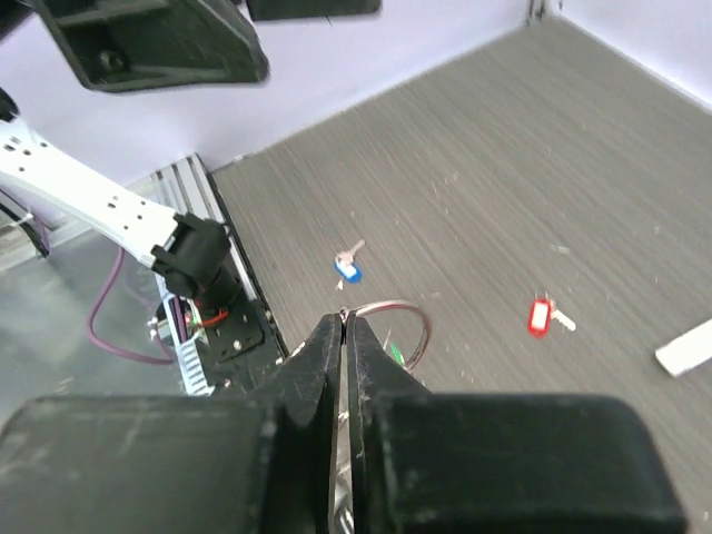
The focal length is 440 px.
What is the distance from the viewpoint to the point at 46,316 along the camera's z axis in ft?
2.173

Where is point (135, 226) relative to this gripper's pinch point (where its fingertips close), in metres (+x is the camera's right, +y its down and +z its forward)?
(-0.233, -0.068, 0.327)

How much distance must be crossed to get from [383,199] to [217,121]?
0.340 m

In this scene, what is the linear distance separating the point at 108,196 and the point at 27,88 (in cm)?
29.5

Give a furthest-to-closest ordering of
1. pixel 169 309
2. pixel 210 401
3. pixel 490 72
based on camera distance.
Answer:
pixel 490 72 > pixel 169 309 > pixel 210 401

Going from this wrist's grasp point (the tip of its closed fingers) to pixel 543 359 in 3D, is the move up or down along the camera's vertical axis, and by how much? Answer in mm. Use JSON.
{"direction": "down", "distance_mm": 83}

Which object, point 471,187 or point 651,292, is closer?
point 651,292

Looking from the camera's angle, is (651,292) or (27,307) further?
(27,307)

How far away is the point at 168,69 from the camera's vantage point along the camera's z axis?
0.513 feet

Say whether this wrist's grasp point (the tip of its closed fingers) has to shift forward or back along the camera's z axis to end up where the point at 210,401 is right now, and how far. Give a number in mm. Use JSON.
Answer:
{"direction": "back", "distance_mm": 115}

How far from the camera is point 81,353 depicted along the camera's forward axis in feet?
2.021

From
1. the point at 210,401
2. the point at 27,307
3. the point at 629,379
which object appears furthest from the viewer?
the point at 27,307

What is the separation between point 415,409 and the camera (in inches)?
1.47

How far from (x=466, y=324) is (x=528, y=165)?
0.280 meters

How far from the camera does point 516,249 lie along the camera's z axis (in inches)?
22.84

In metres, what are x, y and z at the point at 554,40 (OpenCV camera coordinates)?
(0.374, -0.423, 0.790)

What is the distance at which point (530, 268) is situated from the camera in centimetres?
56.2

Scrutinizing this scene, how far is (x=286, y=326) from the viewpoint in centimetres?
58.2

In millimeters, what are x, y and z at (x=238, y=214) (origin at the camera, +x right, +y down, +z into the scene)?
(-180, -93, 704)

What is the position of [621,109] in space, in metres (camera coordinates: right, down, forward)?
(0.424, -0.254, 0.675)

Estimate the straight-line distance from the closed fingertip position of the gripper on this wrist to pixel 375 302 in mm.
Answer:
430

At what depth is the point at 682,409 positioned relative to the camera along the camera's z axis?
0.449 m

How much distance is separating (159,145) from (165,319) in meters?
0.326

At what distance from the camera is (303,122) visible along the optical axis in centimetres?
83.8

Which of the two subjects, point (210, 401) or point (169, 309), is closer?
point (210, 401)

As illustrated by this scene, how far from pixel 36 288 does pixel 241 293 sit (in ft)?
1.208

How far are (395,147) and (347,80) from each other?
0.196 m
